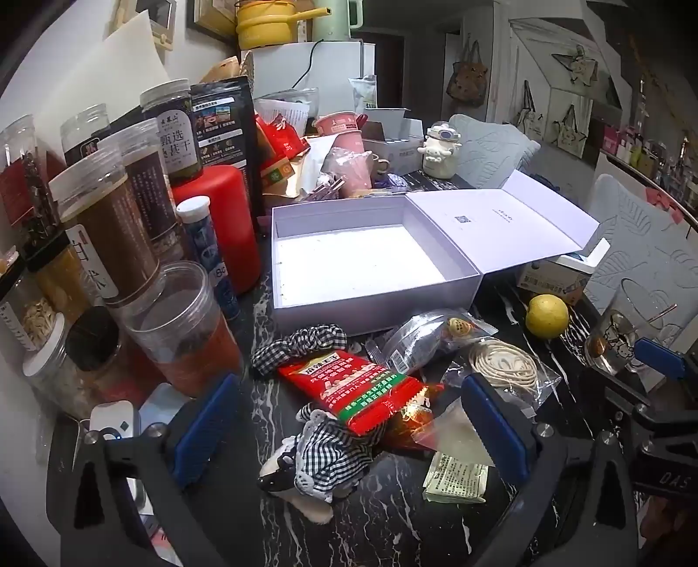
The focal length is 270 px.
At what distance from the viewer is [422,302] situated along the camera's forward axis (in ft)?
0.893

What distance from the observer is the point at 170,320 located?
161 millimetres

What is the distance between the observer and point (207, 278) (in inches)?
7.31

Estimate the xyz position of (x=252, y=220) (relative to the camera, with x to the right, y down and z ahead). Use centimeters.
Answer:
(-15.5, -12.2, 40.4)

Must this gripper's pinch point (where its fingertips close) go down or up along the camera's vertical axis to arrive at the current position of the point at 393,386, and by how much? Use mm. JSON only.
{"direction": "down", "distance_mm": 26}

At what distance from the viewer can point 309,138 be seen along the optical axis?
471 millimetres

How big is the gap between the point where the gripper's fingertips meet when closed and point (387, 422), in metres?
0.091

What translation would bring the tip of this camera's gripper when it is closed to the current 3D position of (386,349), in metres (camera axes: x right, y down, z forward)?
(0.036, 0.016, 0.115)

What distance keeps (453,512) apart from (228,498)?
0.182 meters

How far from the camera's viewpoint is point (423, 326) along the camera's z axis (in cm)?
23.5

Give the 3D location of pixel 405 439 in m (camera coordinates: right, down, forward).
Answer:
(0.044, 0.110, 0.179)

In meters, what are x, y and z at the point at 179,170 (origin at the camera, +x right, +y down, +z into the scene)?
(-0.176, -0.130, 0.217)

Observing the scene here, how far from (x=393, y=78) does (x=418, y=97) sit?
497mm

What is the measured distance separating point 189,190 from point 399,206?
1.079 ft

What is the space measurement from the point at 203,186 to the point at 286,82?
2.830 feet

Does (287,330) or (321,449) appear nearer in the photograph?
(321,449)

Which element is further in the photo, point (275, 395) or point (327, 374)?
point (275, 395)

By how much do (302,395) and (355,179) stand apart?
0.363 meters

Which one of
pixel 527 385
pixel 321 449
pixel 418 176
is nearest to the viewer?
pixel 321 449

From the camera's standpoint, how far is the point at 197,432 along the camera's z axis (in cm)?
6.6

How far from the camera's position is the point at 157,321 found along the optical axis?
0.517 feet

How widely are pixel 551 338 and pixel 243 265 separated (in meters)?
0.389

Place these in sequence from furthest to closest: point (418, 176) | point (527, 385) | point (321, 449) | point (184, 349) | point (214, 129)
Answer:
point (418, 176)
point (214, 129)
point (527, 385)
point (184, 349)
point (321, 449)

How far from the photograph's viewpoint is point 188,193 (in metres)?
0.220

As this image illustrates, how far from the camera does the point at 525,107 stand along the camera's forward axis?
1.316 meters

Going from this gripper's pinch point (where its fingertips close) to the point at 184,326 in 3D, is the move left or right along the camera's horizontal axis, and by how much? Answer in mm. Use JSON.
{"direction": "left", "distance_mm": 114}

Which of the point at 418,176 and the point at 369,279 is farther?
the point at 418,176
